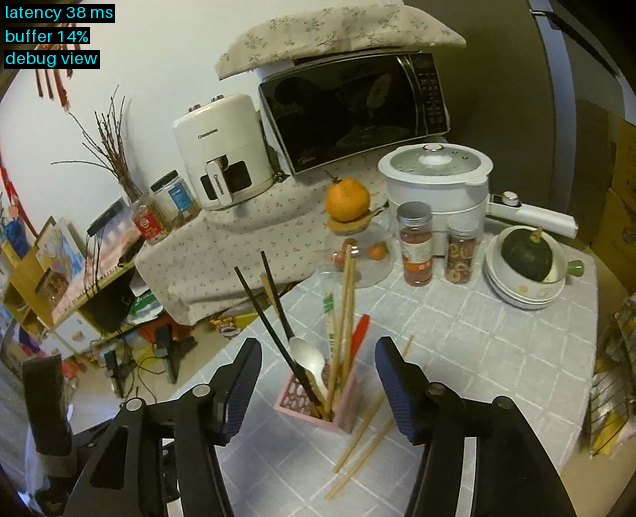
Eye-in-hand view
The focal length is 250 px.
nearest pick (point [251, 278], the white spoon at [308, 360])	The white spoon at [308, 360].
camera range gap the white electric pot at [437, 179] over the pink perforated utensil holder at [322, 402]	6.4 cm.
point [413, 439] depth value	6.4 cm.
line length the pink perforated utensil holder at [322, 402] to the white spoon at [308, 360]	6.3 cm.
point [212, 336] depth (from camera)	86.7 cm.
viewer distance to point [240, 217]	61.4 cm.
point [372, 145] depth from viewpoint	52.3 cm.
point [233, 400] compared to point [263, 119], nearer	Point [233, 400].
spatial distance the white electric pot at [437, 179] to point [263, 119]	45.9 cm.
